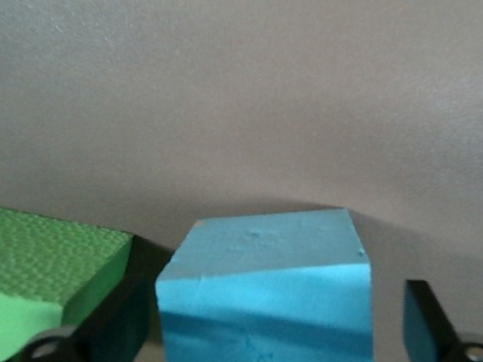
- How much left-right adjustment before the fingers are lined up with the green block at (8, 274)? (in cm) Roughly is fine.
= left 8
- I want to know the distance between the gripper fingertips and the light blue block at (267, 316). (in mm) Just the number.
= 37
